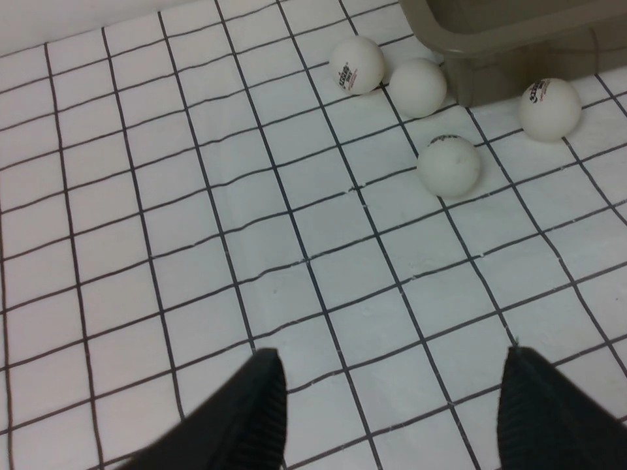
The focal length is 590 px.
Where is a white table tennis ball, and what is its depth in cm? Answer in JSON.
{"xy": [551, 103], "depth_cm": 37.6}
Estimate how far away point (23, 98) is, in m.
0.47
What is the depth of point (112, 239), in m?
0.40
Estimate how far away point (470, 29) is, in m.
0.46
